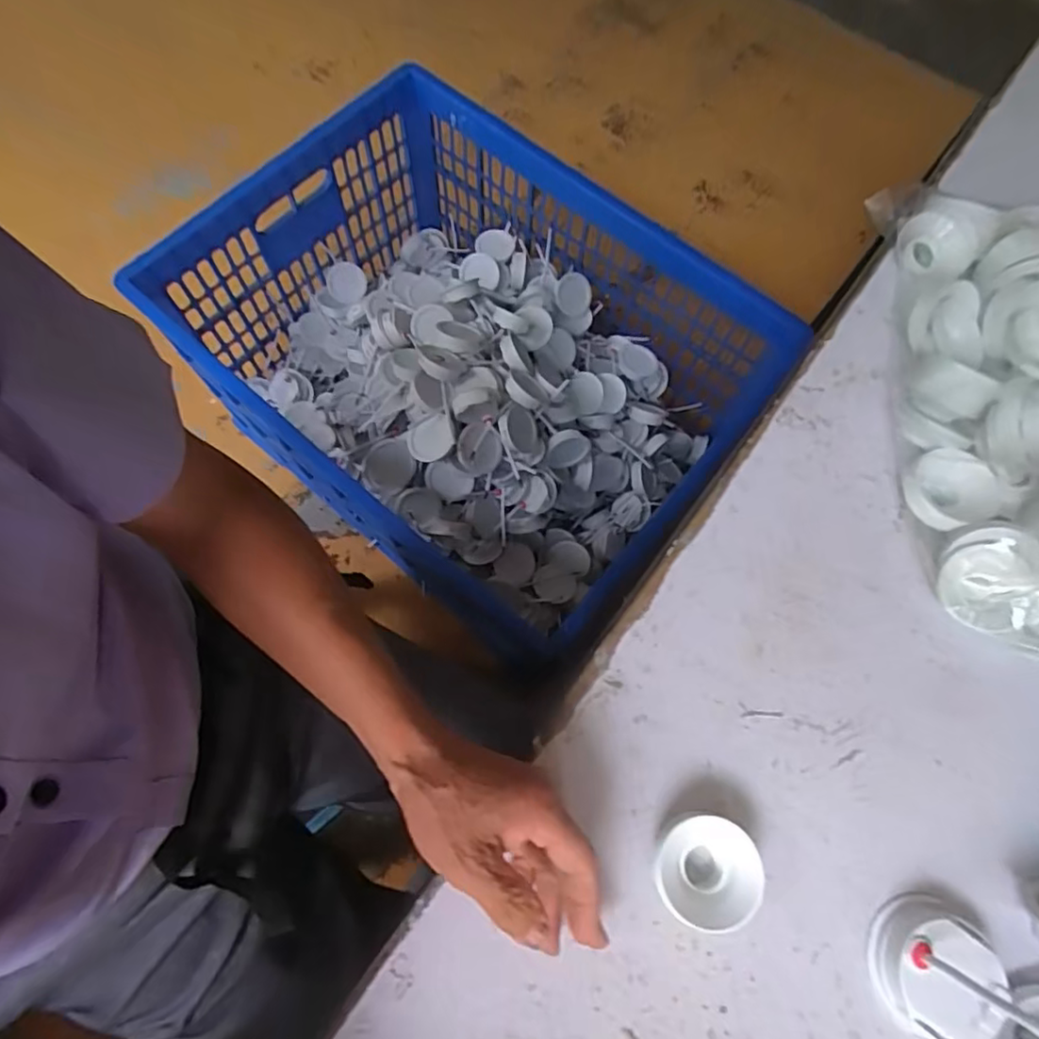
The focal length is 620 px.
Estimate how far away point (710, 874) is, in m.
0.338
